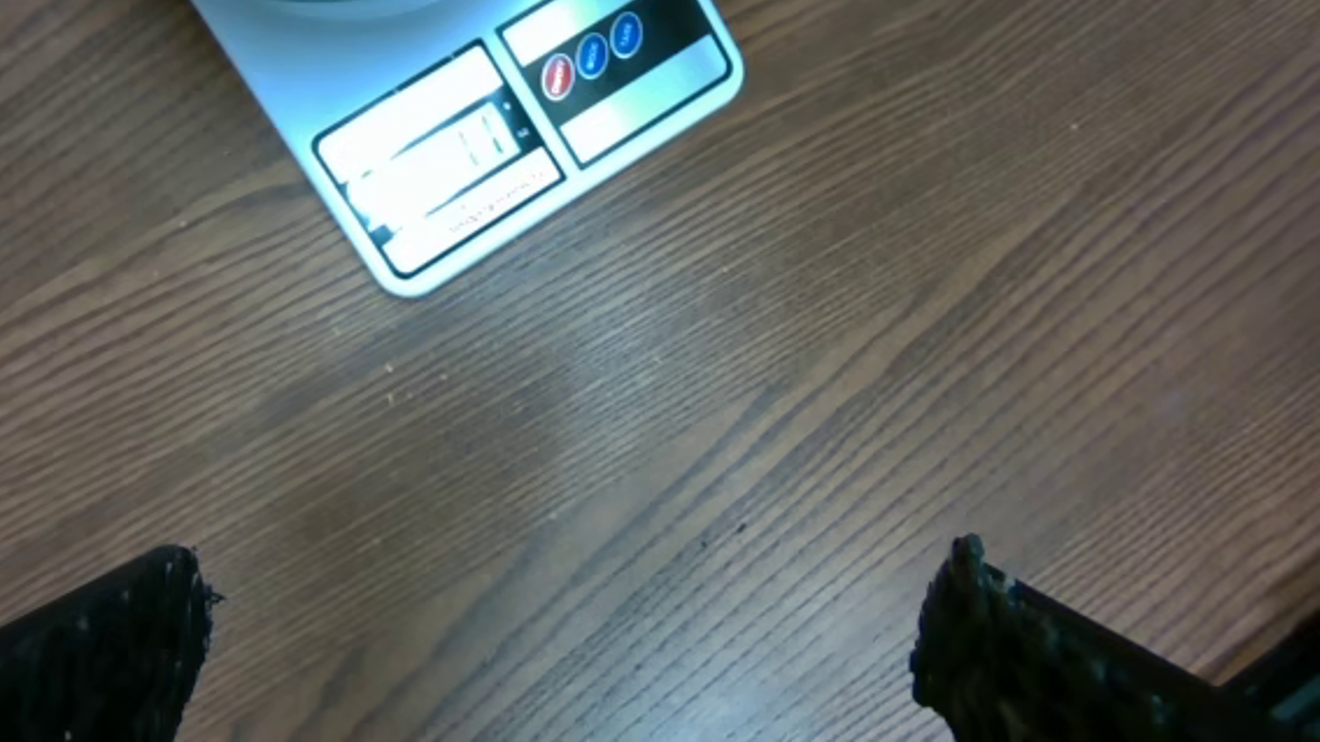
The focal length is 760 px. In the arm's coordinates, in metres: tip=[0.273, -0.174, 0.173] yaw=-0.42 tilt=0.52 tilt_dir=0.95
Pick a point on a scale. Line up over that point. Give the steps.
Scale: pixel (464, 94)
Going straight down, the gripper lands at: (517, 441)
Offset right in the picture ≈ -0.021 m
Offset up in the picture ≈ 0.120 m
Picture right, in the arm's axes = (cos(yaw), sin(yaw)) = (cos(-0.42), sin(-0.42)) = (0.913, -0.408)
Picture up, in the arm's axes = (-sin(yaw), cos(yaw)) = (0.408, 0.913)
Move = offset right × picture right + offset up × picture up = -0.021 × (0.913, -0.408) + 0.120 × (0.408, 0.913) = (0.030, 0.118) m
Target = tip + move = (0.273, -0.174) + (0.030, 0.118) = (0.303, -0.056) m
Distance to move = √(0.030² + 0.118²) = 0.122 m
Lined up before the move (within 0.02 m)? 0.122 ≥ 0.02, so no
